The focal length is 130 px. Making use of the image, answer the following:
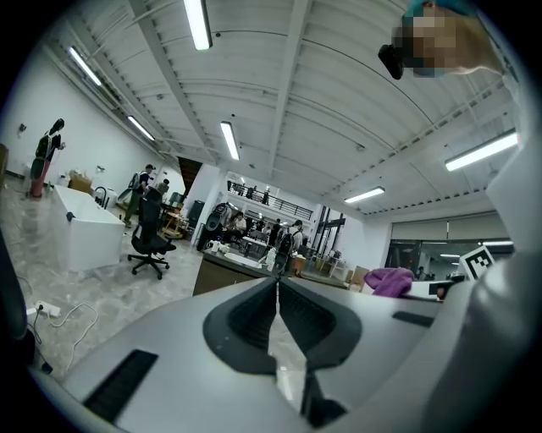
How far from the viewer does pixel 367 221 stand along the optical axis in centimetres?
424.0

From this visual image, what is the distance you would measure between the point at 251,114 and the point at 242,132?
0.610 m

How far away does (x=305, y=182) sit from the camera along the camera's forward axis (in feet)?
12.291

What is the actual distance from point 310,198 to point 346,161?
2089mm

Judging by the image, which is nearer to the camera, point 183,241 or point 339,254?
point 183,241

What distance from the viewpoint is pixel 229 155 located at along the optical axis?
11.582ft

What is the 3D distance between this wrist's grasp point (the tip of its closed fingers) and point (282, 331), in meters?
1.866

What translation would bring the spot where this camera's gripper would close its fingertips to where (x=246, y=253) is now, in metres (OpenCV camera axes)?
(-0.392, 0.445, 1.480)

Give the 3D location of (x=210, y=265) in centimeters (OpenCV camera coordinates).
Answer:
(-64.9, 50.9, 113.5)

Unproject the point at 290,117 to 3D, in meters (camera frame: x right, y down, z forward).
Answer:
(0.230, -1.559, 1.704)

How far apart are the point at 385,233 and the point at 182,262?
552.4cm

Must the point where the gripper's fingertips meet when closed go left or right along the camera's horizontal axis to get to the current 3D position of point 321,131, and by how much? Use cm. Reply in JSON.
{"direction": "right", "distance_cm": 74.0}

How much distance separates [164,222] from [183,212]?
844mm

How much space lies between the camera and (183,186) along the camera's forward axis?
416.4 cm

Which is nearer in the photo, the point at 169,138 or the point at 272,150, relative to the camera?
the point at 272,150

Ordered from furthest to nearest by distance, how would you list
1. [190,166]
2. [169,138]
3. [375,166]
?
[190,166] → [169,138] → [375,166]

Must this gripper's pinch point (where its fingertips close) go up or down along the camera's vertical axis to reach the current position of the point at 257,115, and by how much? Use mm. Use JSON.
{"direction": "up", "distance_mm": 1781}

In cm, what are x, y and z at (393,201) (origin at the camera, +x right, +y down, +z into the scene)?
(328.3, -37.9, 276.7)

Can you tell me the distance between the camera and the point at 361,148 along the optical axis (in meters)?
1.731

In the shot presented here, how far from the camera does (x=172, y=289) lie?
1219 mm

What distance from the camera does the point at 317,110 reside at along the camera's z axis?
1.423 m

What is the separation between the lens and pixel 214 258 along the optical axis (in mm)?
1147

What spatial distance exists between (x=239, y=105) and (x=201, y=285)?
2.637 metres

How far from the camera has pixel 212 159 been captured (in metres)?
3.688

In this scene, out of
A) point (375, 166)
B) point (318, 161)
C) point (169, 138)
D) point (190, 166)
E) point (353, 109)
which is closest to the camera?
point (353, 109)

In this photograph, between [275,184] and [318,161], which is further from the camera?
[275,184]

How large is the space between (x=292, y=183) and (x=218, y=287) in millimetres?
3648
